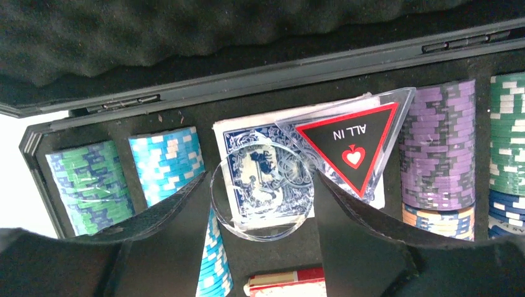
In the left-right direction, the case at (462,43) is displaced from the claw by 10.5 centimetres right.
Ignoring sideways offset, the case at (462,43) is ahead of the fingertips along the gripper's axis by 4.8 centimetres.
